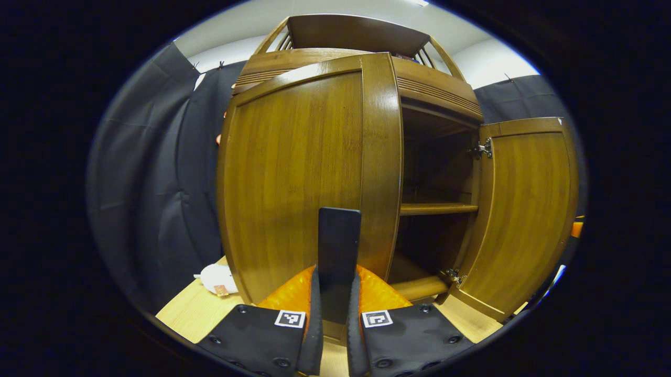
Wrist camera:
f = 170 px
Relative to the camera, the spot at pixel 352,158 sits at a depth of 165 mm.
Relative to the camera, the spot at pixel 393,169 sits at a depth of 144 mm.
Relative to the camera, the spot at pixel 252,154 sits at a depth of 206 mm.
